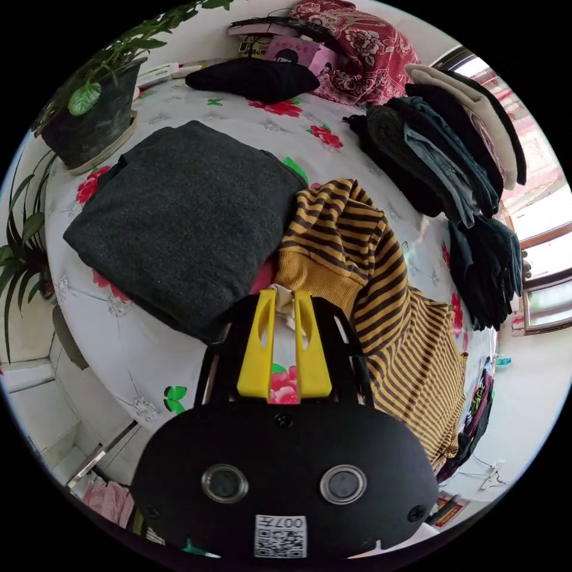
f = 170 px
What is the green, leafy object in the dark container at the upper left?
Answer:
A potted plant
Tell me which of the point located at (149, 351) and the surface at (177, 258) is more distant from the lens.
Answer:
point located at (149, 351)
Please tell me whether the surface at (341, 163) or the surface at (418, 212) is farther from the camera.
Answer:
surface at (418, 212)
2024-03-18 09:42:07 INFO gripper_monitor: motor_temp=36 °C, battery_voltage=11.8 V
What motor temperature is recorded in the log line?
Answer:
36 °C
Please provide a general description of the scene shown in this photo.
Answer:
Several garments, some neatly folded and stacked, lie on a surface with a patterned covering, while a gripper with yellow fingers reaches in from the lower edge. A striped garment is spread out near the gripper, and potted greenery stands on the left. Bright windows are visible on the right.
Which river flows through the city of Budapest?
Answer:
The Danube
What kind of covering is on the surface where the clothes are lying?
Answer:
A white cloth with a floral print
Of the surface at (312, 356) and the surface at (215, 289), which one is farther from the camera?
Answer:
surface at (215, 289)
Which is closest to the camera between the surface at (263, 275) and the surface at (183, 306)?
Answer:
surface at (183, 306)
